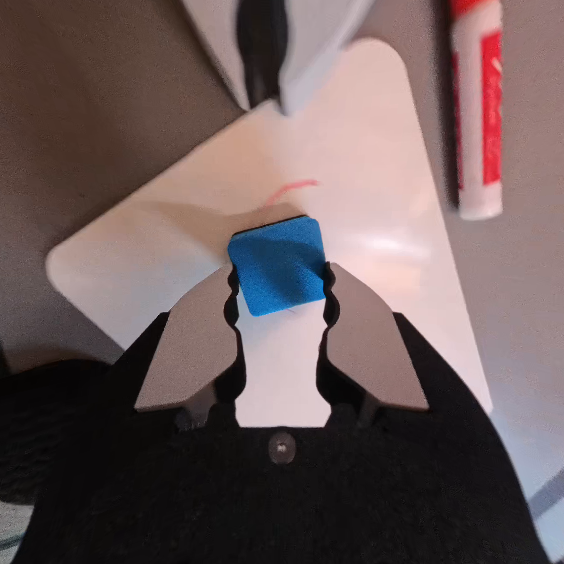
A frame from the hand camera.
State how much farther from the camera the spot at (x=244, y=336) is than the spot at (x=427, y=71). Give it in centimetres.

5.9

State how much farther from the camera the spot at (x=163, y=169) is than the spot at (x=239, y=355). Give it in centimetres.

5.5

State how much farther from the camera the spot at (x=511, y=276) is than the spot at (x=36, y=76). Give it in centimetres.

5.7

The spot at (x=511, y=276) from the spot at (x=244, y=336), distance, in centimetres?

19.6

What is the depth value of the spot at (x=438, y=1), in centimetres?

10.7

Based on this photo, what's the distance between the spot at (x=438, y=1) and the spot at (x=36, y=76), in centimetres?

18.8

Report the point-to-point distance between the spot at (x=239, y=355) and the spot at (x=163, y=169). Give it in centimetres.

11.3

